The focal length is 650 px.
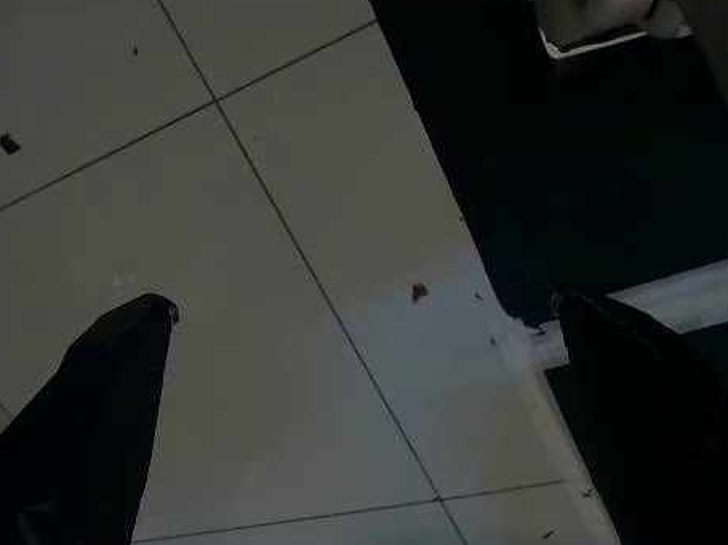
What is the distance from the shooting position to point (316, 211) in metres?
0.648

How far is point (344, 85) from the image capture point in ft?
1.893

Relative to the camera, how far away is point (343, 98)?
1.913ft

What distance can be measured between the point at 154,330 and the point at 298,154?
534 millimetres

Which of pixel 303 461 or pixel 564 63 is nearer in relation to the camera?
pixel 564 63

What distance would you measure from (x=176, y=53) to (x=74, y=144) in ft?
0.526

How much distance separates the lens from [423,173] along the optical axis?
60.6cm

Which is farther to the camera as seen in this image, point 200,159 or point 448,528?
point 448,528

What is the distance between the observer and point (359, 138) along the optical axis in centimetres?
60.1

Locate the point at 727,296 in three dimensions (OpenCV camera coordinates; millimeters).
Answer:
(323, 20, 597)

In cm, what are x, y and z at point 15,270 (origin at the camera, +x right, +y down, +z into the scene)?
(-41.8, -0.2, 75.4)

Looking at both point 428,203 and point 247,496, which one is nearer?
point 428,203

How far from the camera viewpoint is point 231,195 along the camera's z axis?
651 mm

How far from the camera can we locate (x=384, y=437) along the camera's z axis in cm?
79.4

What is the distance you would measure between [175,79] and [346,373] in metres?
0.372

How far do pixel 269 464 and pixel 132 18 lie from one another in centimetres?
54.9

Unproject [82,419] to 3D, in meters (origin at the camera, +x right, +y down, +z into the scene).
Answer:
(-0.032, 0.017, 0.074)

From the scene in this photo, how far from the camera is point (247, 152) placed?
625mm

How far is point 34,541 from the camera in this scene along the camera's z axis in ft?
0.210

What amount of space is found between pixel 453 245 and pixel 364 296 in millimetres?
114

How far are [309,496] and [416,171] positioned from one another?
0.466m
